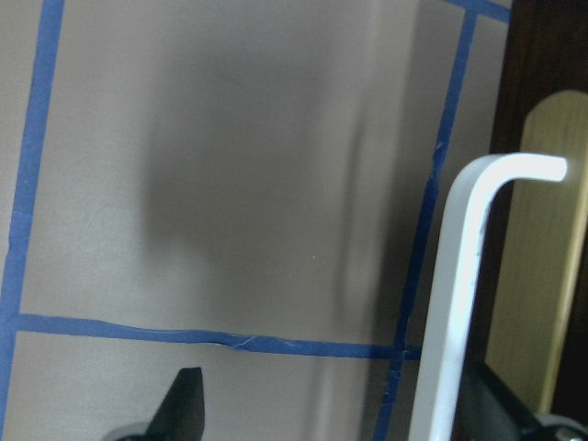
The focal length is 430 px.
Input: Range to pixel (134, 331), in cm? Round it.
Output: 26 cm.
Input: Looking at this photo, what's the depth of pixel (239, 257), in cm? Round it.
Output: 27 cm.
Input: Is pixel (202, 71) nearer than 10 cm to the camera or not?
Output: Nope.
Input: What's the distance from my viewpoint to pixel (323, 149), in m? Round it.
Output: 0.27 m.
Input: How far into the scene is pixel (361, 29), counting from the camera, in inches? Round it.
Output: 11 in.
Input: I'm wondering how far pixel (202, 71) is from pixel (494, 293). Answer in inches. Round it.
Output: 8 in.
